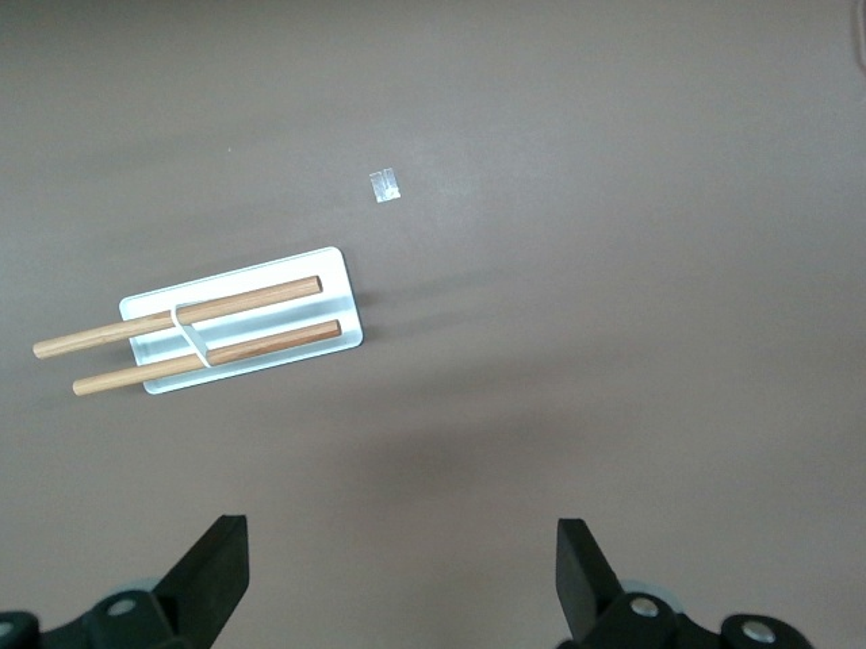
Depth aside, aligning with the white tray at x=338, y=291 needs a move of 3.6 in to the left and 2.7 in up.
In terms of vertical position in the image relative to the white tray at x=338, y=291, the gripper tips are further down.
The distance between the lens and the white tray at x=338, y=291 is 21.5 in.
